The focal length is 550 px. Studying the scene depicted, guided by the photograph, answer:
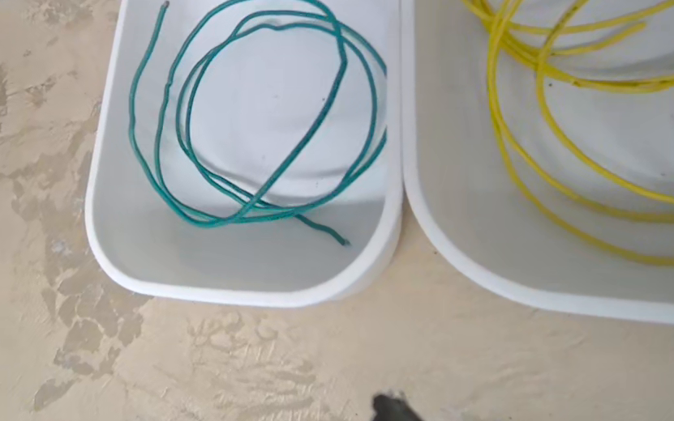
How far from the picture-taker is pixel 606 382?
0.880ft

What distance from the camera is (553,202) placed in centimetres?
28.3

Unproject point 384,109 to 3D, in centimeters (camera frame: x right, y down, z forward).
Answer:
(2.3, -5.2, 31.5)

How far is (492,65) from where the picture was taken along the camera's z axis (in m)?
0.27

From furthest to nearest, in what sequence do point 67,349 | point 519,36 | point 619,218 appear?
point 67,349, point 519,36, point 619,218

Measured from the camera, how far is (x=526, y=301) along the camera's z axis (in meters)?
0.22

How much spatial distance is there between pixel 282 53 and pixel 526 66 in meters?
0.13

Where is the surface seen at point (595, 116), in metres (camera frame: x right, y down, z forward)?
(0.110, -0.042, 0.288)

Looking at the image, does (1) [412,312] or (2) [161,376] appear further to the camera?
(2) [161,376]

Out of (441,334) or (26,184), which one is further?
(26,184)

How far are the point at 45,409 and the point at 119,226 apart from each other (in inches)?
5.25

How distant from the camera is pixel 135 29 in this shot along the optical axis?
1.028ft

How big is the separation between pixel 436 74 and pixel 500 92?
0.05 metres

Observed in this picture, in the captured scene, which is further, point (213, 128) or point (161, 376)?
point (213, 128)

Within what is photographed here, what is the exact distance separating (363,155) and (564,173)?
0.09 metres

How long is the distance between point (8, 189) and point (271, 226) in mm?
228

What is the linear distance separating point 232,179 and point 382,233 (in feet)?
0.42

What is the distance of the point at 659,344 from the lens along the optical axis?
26.8 cm

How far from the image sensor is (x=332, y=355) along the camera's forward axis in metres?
0.29

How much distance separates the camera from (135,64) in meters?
0.31

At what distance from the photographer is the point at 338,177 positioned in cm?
31.3

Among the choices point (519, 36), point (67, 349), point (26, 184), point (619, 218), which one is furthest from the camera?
point (26, 184)

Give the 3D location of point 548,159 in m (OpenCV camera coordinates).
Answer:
(0.090, -0.024, 0.287)
